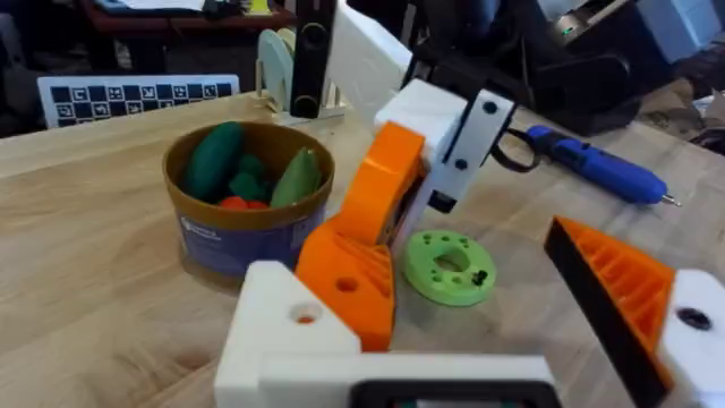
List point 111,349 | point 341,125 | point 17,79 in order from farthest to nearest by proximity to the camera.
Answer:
point 17,79
point 341,125
point 111,349

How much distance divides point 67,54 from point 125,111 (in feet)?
5.377

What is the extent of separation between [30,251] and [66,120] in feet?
3.962

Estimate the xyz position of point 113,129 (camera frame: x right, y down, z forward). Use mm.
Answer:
(-314, -101, 528)

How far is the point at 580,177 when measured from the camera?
61.2 cm

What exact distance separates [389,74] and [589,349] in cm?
29.0

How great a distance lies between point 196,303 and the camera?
336 millimetres

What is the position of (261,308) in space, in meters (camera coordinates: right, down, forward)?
(-0.025, 0.025, 0.104)

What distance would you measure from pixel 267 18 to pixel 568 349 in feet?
4.735

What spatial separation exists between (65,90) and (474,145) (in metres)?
1.477

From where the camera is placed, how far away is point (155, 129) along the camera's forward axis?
0.544 meters

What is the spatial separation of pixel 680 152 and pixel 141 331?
0.888 metres

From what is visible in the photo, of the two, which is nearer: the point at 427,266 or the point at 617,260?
the point at 617,260

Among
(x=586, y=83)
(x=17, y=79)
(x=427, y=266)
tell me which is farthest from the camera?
(x=17, y=79)

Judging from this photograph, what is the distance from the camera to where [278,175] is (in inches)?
16.08

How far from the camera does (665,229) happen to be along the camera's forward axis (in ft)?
1.743

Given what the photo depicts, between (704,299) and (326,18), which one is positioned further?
(326,18)

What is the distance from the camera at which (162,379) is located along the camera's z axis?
0.928ft

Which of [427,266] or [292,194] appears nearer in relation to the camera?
[292,194]

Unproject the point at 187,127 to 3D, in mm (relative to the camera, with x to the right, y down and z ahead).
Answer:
(-232, -109, 558)

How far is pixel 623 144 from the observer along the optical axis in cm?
73.8

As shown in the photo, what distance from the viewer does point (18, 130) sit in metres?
1.291

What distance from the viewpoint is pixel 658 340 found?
0.358 feet
